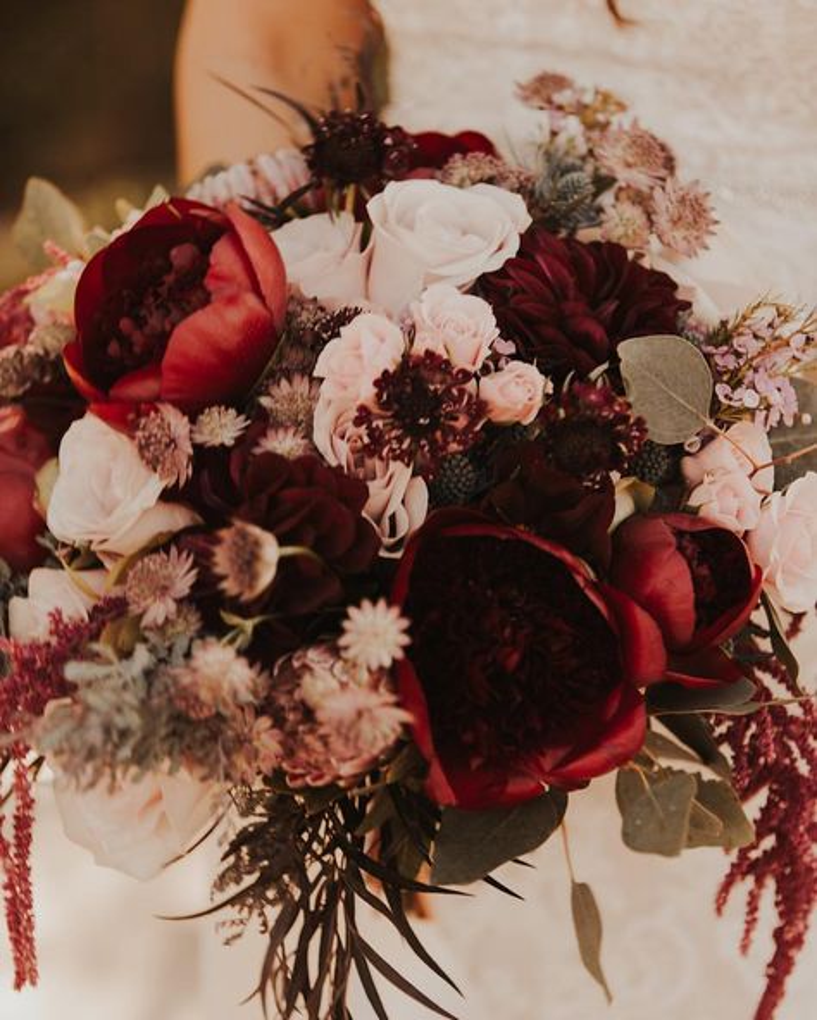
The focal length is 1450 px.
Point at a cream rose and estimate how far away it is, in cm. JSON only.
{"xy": [138, 819], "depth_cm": 56.7}
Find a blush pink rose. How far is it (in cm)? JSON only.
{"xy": [359, 359], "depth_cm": 53.9}
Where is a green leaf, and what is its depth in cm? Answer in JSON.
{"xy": [492, 838], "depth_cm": 55.4}
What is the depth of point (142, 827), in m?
0.567
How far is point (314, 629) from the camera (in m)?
0.541
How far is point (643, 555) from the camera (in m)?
0.539
